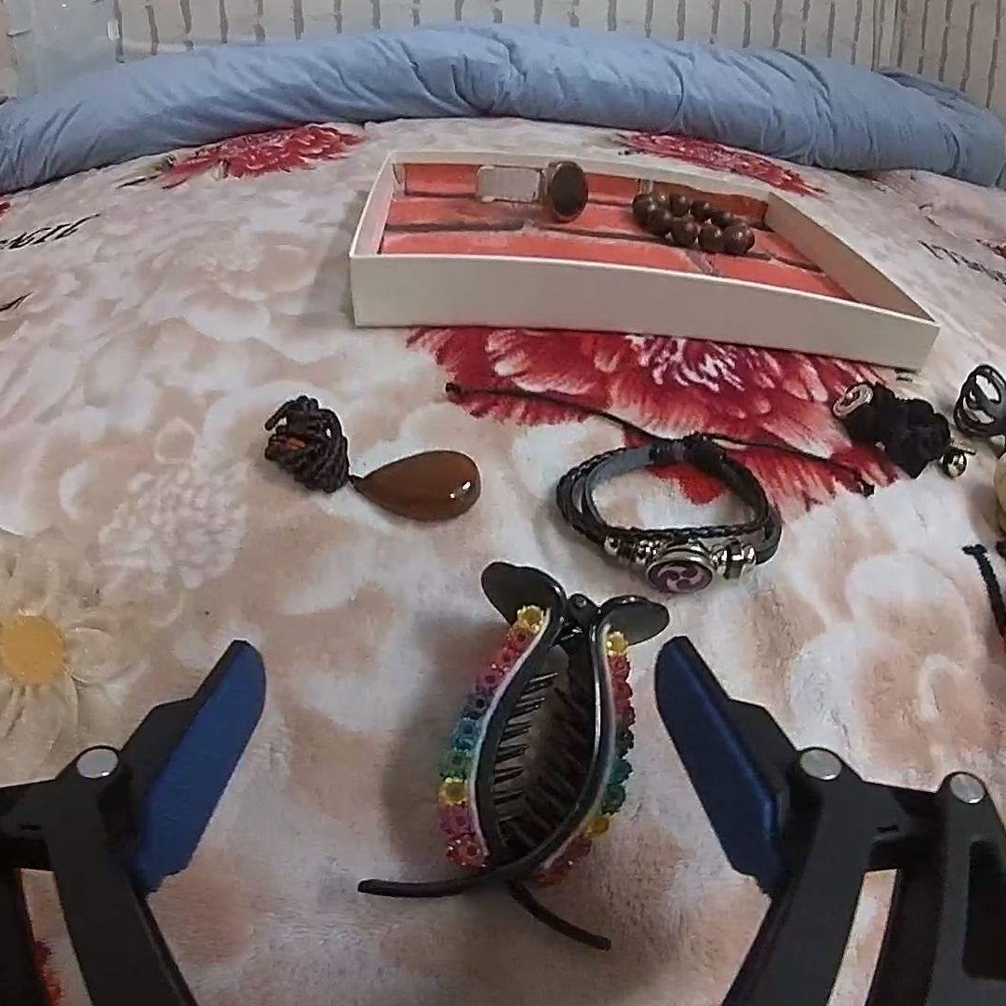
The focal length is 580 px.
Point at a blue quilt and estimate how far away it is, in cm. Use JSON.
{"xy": [774, 103], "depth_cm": 63.2}
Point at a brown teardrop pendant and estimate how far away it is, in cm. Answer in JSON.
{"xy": [434, 486], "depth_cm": 17.9}
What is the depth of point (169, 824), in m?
0.06
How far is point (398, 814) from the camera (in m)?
0.11
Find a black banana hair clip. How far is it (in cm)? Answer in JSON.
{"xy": [537, 767], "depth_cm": 10.6}
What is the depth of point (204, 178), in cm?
48.0
